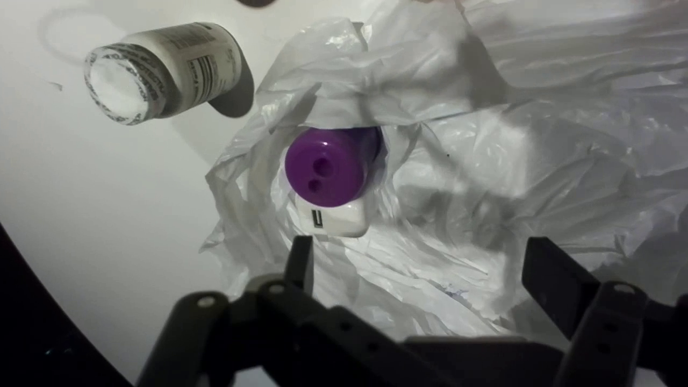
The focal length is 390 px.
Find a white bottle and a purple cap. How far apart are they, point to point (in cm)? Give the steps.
White bottle: at (153, 74), depth ≈ 19.8 cm
Purple cap: at (330, 153), depth ≈ 20.7 cm
Offset across the image ≈ 9.6 cm
Depth offset = 20.7 - 19.8 = 0.9 cm
Straight-line distance = √(offset across the image² + depth offset²) = √(9.6² + 0.9²) = 9.6 cm
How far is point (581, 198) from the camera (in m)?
0.225
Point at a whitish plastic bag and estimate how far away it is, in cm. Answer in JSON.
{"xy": [548, 156], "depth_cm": 21.8}
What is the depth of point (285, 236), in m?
0.279
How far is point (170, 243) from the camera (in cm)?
38.8
